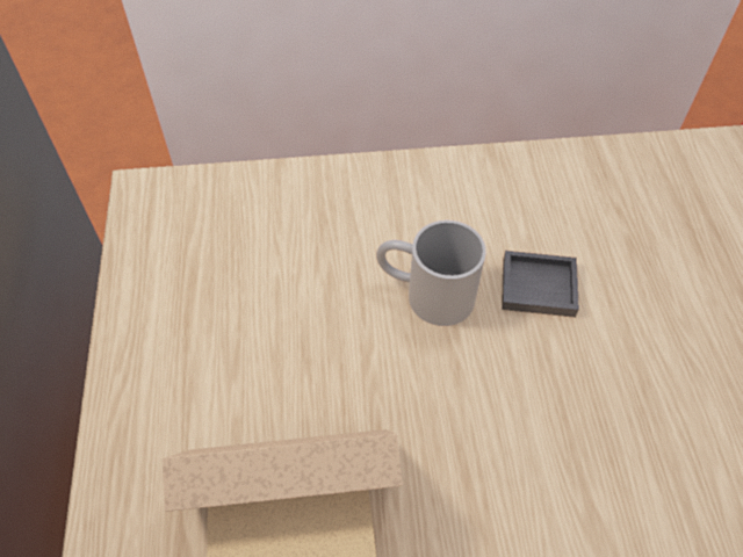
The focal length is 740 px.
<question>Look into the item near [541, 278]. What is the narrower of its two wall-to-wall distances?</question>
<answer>about 5.4 centimeters</answer>
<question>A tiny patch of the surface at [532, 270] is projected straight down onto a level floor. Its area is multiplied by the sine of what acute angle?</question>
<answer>about 90 degrees</answer>
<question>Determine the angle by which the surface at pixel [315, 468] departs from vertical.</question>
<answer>about 65 degrees</answer>
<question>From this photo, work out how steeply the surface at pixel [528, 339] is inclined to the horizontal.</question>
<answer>about 0 degrees</answer>
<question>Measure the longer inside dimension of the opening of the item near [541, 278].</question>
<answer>about 6.3 centimeters</answer>
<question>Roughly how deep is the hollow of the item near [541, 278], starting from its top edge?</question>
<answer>about 1.0 centimeters</answer>
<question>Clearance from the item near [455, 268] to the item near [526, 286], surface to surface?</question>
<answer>about 2.7 centimeters</answer>
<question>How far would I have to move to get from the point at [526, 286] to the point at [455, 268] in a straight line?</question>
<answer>about 7.5 centimeters</answer>
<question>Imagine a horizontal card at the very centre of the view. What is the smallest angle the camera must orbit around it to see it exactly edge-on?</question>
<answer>about 55 degrees</answer>
